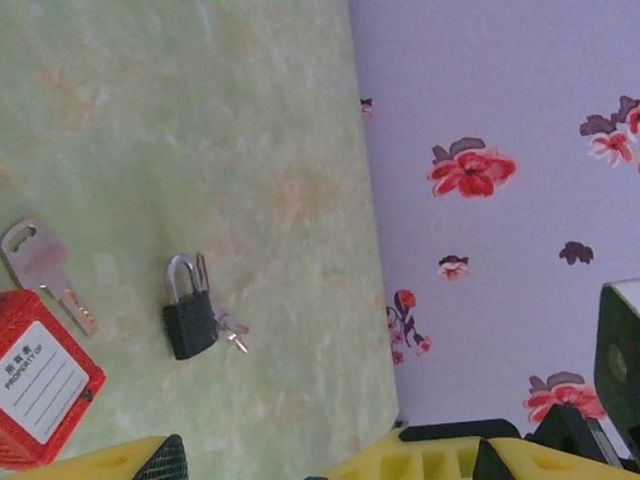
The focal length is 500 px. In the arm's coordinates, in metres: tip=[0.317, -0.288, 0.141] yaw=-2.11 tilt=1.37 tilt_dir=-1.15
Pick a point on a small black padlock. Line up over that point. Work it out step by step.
Small black padlock: pixel (189, 326)
Going straight down, the gripper lands: left of the image
Error right in the image ≈ 0.103 m
Error up in the image ≈ 0.065 m
Image right, in the arm's axes = (cos(yaw), sin(yaw)) = (cos(-2.11), sin(-2.11)) = (-0.513, -0.858)
Image up, in the arm's axes = (-sin(yaw), cos(yaw)) = (0.858, -0.513)
Move = error right · image right + error up · image up = 0.103 · (-0.513, -0.858) + 0.065 · (0.858, -0.513) = (0.003, -0.122) m
Target = tip + move = (0.317, -0.288) + (0.003, -0.122) = (0.320, -0.410) m
Distance to move = √(0.003² + (-0.122)²) = 0.122 m
Lined up before moving (within 0.02 m)? 0.122 ≥ 0.02, so no
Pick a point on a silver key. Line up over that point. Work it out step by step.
Silver key: pixel (40, 266)
Going straight down, the gripper lands: left of the image
Error right in the image ≈ 0.023 m
Error up in the image ≈ 0.064 m
Image right, in the arm's axes = (cos(yaw), sin(yaw)) = (cos(-2.11), sin(-2.11)) = (-0.513, -0.858)
Image up, in the arm's axes = (-sin(yaw), cos(yaw)) = (0.858, -0.513)
Move = error right · image right + error up · image up = 0.023 · (-0.513, -0.858) + 0.064 · (0.858, -0.513) = (0.043, -0.053) m
Target = tip + move = (0.317, -0.288) + (0.043, -0.053) = (0.360, -0.341) m
Distance to move = √(0.043² + (-0.053)²) = 0.068 m
Lined up before moving (within 0.02 m)? 0.068 ≥ 0.02, so no
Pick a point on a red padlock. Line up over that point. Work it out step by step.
Red padlock: pixel (10, 379)
Going straight down, the gripper lands: left of the image
Error right in the image ≈ 0.011 m
Error up in the image ≈ 0.018 m
Image right, in the arm's axes = (cos(yaw), sin(yaw)) = (cos(-2.11), sin(-2.11)) = (-0.513, -0.858)
Image up, in the arm's axes = (-sin(yaw), cos(yaw)) = (0.858, -0.513)
Move = error right · image right + error up · image up = 0.011 · (-0.513, -0.858) + 0.018 · (0.858, -0.513) = (0.010, -0.019) m
Target = tip + move = (0.317, -0.288) + (0.010, -0.019) = (0.327, -0.307) m
Distance to move = √(0.010² + (-0.019)²) = 0.021 m
Lined up before moving (within 0.02 m)? 0.021 ≥ 0.02, so no
